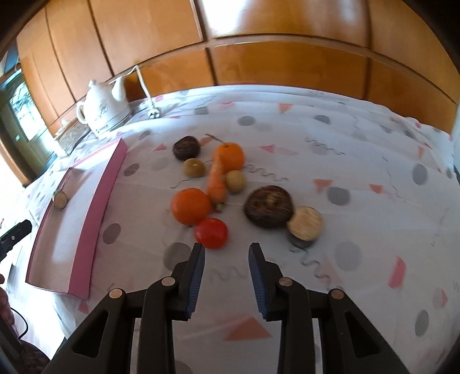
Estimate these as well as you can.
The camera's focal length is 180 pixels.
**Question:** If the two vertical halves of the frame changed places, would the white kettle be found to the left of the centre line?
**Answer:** no

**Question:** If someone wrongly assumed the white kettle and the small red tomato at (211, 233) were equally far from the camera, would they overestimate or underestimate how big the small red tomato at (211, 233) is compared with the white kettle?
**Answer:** overestimate

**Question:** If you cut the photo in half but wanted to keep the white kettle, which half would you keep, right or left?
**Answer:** left

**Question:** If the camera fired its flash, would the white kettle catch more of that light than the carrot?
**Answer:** no

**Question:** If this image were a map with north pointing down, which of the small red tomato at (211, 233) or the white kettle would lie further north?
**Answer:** the small red tomato

